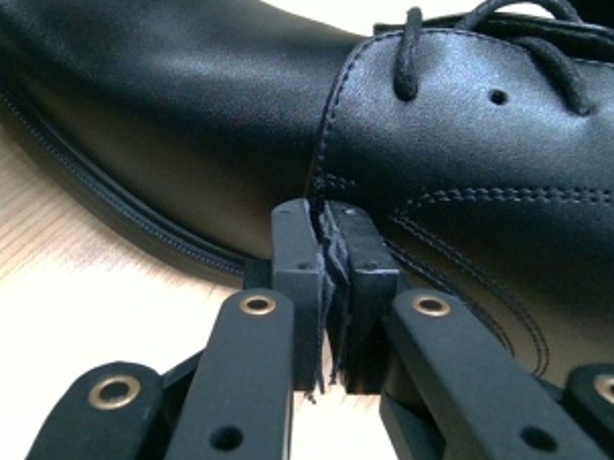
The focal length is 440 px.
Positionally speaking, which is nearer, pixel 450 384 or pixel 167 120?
pixel 450 384

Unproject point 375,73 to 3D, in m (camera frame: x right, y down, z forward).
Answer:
(0.015, -0.034, 0.097)

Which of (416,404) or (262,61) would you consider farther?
(262,61)

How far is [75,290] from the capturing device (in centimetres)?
12.8

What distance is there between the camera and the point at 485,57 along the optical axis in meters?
0.095

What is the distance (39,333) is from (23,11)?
0.307ft

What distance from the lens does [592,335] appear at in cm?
10.0

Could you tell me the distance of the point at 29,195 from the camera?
134 mm

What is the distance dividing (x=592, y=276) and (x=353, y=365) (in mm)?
53

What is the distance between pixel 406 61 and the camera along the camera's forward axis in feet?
0.310

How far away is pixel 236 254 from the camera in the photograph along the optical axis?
0.446 feet

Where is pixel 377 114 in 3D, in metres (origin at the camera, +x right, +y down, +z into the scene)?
(0.015, -0.025, 0.096)

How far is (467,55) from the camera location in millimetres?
96

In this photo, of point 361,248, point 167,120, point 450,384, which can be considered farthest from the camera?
point 167,120

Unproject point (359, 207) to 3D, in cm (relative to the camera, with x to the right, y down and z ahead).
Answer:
(1.2, -0.5, 10.1)

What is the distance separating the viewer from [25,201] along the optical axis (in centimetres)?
13.2

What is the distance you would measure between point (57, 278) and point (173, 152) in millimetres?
52

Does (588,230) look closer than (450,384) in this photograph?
No

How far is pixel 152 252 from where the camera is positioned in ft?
0.459

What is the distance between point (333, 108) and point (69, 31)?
84 millimetres

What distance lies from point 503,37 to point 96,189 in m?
0.118

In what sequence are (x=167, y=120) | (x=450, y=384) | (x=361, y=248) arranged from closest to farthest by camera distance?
1. (x=450, y=384)
2. (x=361, y=248)
3. (x=167, y=120)
